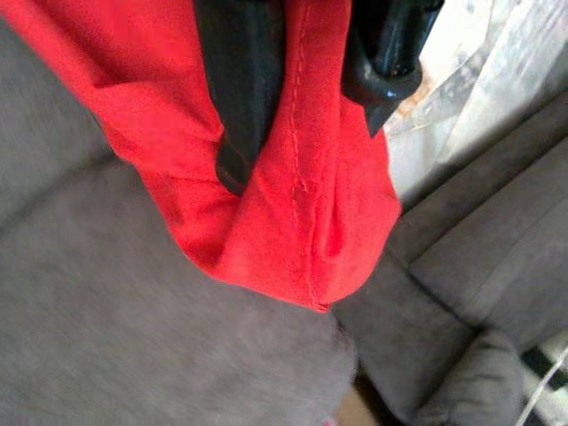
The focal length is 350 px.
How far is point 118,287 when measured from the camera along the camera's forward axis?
0.184 m

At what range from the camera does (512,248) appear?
0.798m

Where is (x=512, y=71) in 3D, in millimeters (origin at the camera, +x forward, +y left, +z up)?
(972, -636, 399)

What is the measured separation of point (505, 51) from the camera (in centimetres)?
92.1

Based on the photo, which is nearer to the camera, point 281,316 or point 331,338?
point 281,316

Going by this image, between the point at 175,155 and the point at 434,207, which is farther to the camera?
the point at 434,207

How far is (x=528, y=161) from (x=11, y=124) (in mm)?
1054

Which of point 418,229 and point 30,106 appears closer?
point 30,106

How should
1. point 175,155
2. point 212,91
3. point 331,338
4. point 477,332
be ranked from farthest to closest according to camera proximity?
point 477,332 > point 331,338 > point 175,155 > point 212,91

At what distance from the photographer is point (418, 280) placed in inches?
33.76

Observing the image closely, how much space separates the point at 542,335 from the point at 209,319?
1.025 m

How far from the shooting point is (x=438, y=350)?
784mm

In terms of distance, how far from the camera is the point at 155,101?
0.090 meters

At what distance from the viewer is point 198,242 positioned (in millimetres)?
105

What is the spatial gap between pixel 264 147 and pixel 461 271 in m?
0.872

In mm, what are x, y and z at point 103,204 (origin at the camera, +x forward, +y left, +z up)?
(199, 105, 5)

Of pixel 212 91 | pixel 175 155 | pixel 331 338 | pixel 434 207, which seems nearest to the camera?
pixel 212 91

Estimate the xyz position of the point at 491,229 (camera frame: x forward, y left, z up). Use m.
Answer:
(0.828, -0.488, -0.039)

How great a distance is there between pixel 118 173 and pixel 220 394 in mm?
145

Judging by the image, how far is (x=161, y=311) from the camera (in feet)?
0.613

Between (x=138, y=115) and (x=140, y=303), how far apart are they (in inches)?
4.87

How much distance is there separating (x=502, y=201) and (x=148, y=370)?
2.966 feet

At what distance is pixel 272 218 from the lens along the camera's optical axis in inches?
2.66
